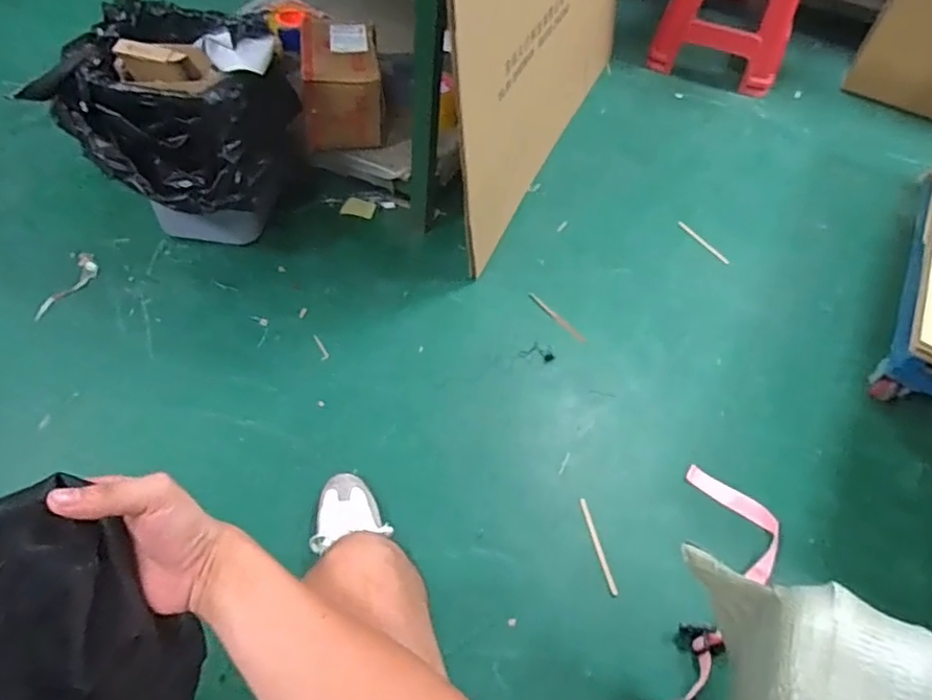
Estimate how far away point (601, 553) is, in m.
1.000
